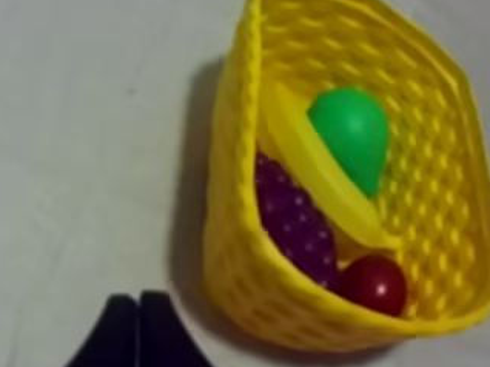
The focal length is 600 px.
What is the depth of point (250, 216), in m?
0.254
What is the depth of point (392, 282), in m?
0.299
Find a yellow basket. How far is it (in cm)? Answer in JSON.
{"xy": [275, 304], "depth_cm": 27.3}
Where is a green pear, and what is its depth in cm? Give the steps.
Location: (347, 133)
Edges: (327, 89), (384, 170)
Size in pixels = √((384 − 327)² + (170 − 89)²) = 99 px
Physical size ≈ 6.6 cm
Depth = focal length × physical size ÷ size in pixels = 600 × 6.6 ÷ 99 = 40.0 cm
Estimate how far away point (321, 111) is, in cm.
37.7
